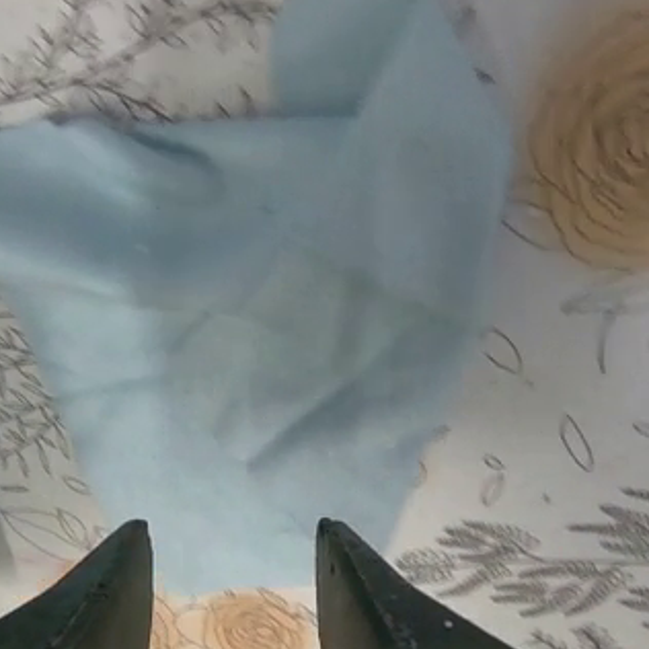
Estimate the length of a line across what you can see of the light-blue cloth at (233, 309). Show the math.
Actual size ≈ 10.9 cm
Edges: (57, 403), (508, 165)
Size in pixels = √((508 − 57)² + (403 − 165)²) = 510 px
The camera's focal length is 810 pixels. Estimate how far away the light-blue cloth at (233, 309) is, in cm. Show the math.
Depth = focal length × actual size / size in pixels = 810 × 10.9 / 510 = 17.3 cm
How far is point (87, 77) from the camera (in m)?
0.150
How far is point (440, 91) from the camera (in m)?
0.135
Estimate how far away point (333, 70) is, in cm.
13.8
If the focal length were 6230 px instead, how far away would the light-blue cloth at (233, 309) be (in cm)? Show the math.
Depth = focal length × actual size / size in pixels = 6230 × 10.9 / 510 = 133.2 cm
